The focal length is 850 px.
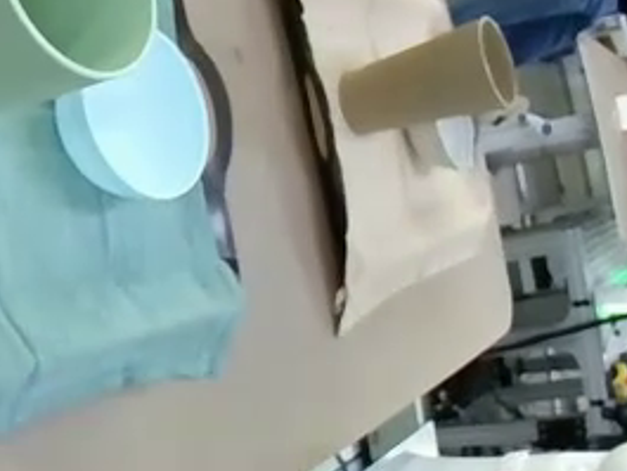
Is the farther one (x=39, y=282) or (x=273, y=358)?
(x=273, y=358)

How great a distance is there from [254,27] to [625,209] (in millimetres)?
1875

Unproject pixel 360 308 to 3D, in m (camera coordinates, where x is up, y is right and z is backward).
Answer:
(-0.069, 0.046, -0.807)

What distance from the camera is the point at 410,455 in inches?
45.34

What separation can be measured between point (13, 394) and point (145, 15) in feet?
0.713

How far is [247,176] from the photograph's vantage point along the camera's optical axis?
684 millimetres

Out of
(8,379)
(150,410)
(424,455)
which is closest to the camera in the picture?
(8,379)

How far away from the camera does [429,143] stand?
96.5 centimetres

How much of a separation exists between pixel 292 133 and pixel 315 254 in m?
0.109

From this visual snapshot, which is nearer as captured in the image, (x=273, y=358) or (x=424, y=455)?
(x=273, y=358)

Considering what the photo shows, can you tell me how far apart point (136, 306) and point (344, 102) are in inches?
15.41

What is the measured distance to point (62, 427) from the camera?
1.573 ft

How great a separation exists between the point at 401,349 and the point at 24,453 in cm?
49.8

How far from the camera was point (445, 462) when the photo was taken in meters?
1.134

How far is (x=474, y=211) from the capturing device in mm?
1107

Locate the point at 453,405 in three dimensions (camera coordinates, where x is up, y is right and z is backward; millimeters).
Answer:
(-575, 490, -2875)

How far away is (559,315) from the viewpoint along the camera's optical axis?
2.801 meters

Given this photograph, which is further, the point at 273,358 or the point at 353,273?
the point at 353,273

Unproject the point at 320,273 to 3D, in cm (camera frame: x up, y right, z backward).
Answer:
(-3.4, 0.7, -76.4)

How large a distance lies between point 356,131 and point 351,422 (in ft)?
0.942

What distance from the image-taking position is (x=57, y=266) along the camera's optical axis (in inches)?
19.07

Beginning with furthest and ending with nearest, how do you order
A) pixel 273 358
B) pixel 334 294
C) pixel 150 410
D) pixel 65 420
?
pixel 334 294 > pixel 273 358 > pixel 150 410 > pixel 65 420

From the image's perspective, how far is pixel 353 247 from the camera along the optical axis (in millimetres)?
793
